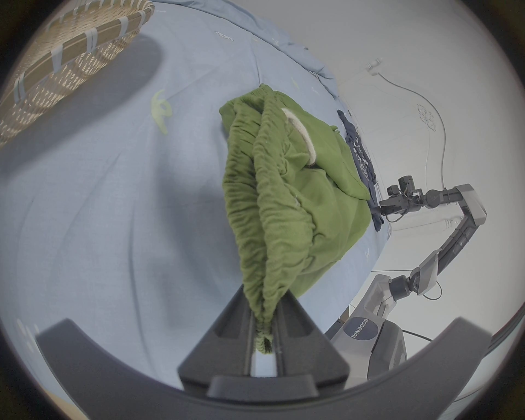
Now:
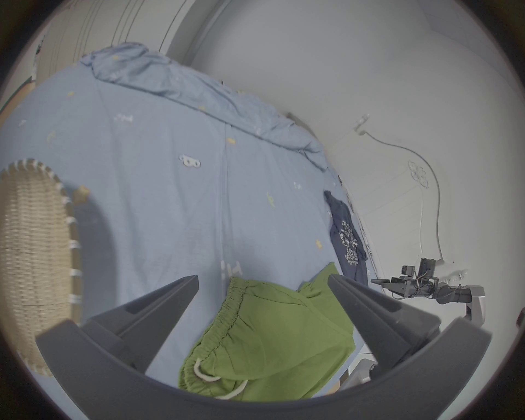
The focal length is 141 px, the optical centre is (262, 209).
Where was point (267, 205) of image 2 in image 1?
[293, 84]
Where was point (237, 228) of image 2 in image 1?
[272, 81]
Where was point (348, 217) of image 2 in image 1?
[359, 140]
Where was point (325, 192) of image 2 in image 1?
[338, 111]
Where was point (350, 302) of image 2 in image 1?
on the gripper
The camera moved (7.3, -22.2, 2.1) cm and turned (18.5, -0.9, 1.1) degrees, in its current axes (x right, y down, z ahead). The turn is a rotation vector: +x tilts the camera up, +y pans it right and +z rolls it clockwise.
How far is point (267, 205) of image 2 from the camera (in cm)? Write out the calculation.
Match in image 1: (293, 84)
Lens distortion: too large to triangulate
Estimated depth ≈ 38.1 cm
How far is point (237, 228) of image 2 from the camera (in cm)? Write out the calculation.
Match in image 1: (272, 81)
Lens distortion: too large to triangulate
Estimated depth ≈ 28.9 cm
